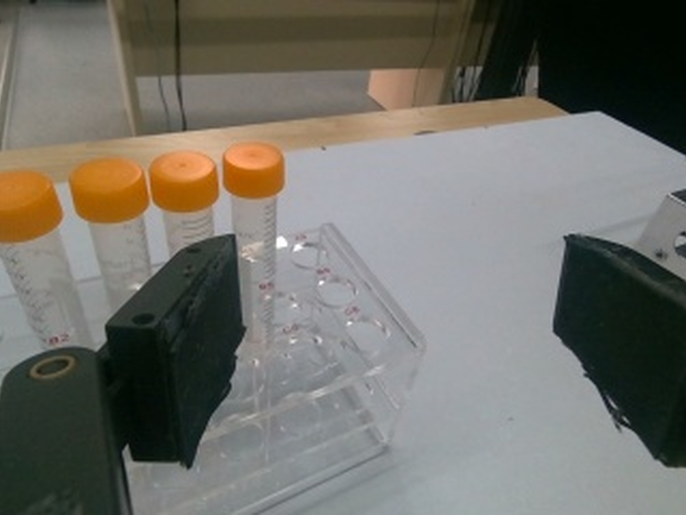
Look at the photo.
Say whether the point at 307,76 is located less than 60 inches from the camera that shot this.
=> no
Say whether the point at 209,43 is located less than 130 inches from the camera that shot this.
=> yes
Say whether the point at 622,76 is located less than 20 inches from the camera that shot this.
=> no
Say whether the point at 592,425 is located less than 7 inches from the camera that shot this.
=> no
